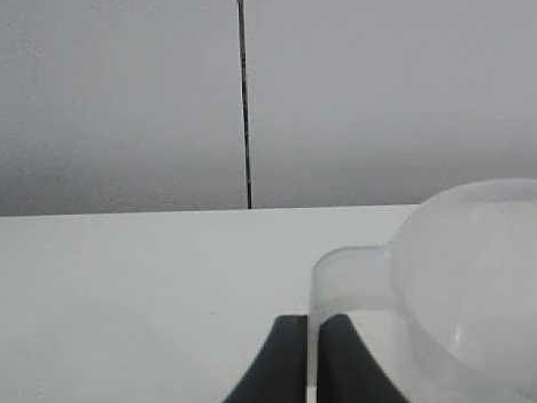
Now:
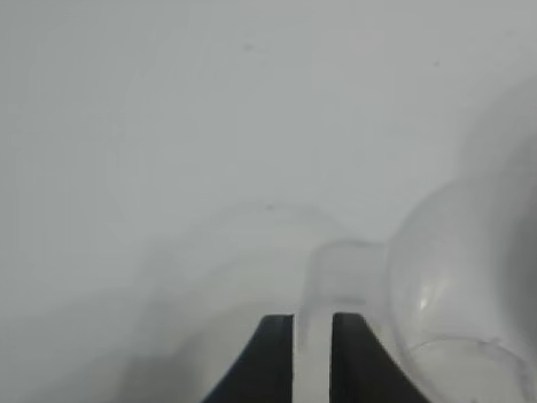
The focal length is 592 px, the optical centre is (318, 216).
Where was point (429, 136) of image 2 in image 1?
hidden
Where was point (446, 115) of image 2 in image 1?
hidden
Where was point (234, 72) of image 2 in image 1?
[200, 342]
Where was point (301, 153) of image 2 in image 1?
out of view
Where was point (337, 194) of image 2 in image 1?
out of view
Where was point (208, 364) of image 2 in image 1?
out of view
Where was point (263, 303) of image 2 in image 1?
out of view
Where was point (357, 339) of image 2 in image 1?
on the gripper
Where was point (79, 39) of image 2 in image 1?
[77, 316]
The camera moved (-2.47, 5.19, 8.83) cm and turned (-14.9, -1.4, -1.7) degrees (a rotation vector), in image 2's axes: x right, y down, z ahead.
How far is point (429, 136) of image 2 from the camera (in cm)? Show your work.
In image 1: hidden, so can't triangulate
Depth ≈ 27.8 cm
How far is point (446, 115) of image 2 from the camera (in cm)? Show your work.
In image 1: hidden, so can't triangulate
Depth ≈ 28.8 cm
